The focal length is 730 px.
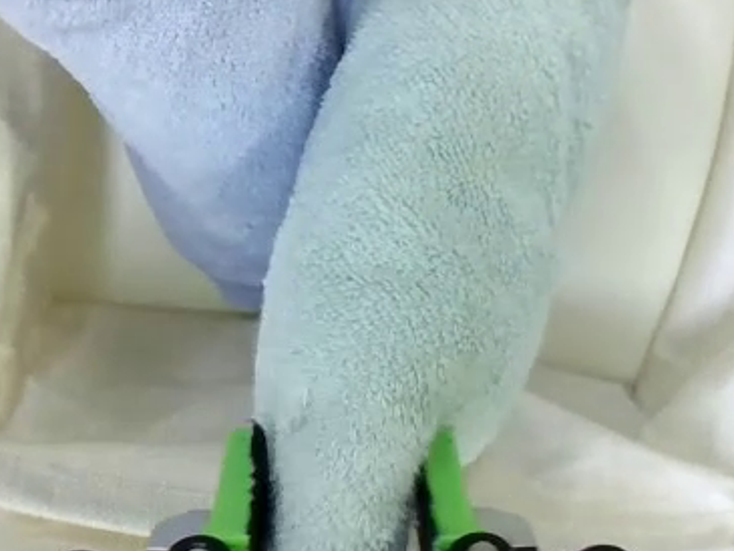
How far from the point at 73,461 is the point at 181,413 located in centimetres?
4.2

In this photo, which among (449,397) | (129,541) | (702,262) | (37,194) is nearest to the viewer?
(449,397)

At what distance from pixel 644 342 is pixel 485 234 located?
0.193m

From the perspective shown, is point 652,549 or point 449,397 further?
point 652,549

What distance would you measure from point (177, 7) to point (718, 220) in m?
0.224

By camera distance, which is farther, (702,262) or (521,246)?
(702,262)

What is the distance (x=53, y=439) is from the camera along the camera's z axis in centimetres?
19.8

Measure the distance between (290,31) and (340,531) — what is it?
12.1cm

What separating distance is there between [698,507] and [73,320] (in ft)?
0.784

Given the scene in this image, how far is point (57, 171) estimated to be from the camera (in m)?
0.253

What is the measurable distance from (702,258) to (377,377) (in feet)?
0.674

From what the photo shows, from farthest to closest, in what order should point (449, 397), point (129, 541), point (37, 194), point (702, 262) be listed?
point (702, 262), point (37, 194), point (129, 541), point (449, 397)

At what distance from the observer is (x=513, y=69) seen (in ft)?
0.458

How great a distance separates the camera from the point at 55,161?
247mm

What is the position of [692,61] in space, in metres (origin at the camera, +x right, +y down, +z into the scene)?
(0.128, -0.083, 0.258)

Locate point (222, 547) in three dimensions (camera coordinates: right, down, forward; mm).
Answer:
(-21, 40, 99)

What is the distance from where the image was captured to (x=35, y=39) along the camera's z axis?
14.5 centimetres

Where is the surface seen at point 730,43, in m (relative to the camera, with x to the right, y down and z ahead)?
(0.145, -0.091, 0.253)

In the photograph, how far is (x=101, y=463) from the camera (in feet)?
0.634

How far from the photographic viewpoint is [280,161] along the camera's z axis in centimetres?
20.1

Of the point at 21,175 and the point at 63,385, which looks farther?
the point at 63,385

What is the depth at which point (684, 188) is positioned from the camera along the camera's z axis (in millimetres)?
276

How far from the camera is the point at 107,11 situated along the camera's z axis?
0.142 meters
